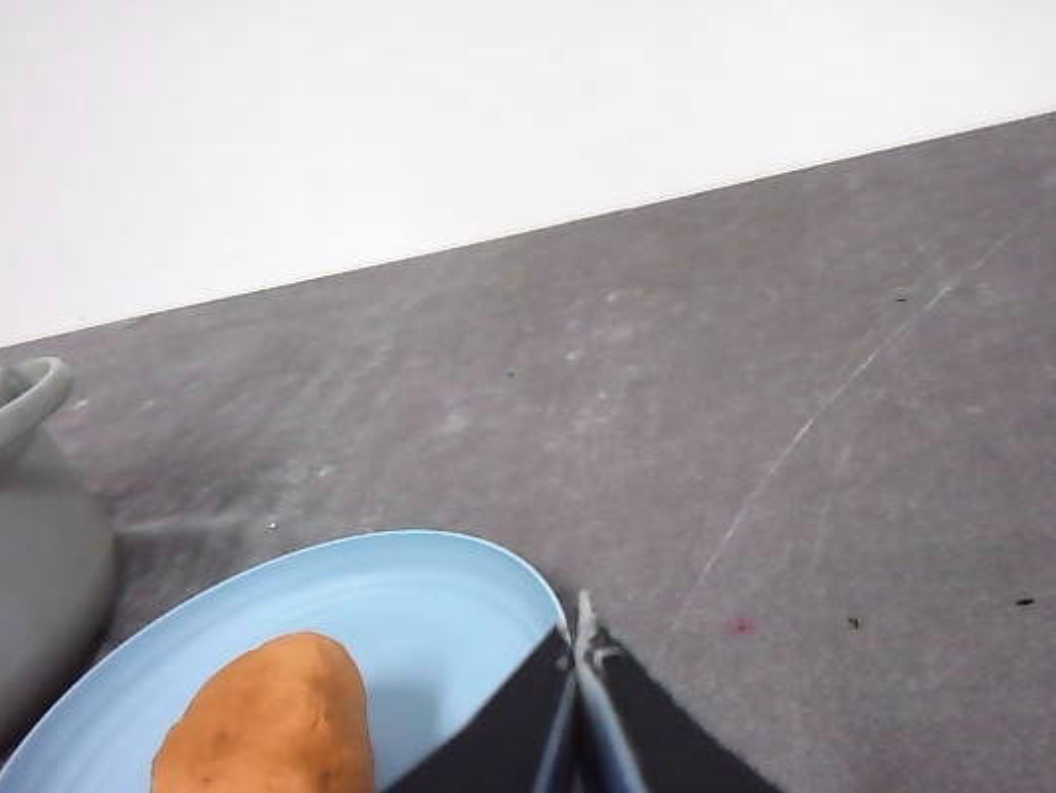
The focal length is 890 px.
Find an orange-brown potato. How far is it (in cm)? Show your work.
Position in the image: (272, 742)
Edge pixels: (173, 726), (367, 722)
Size in the image = √((367 - 173)² + (726 - 722)²) = 194 px
True size ≈ 5.0 cm
Distance = focal length × true size / size in the image = 890 × 5.0 / 194 = 22.9 cm
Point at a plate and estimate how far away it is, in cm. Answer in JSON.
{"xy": [438, 613], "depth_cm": 32.6}
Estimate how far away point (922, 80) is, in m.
0.631
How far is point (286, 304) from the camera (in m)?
0.698
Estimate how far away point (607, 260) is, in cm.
60.2
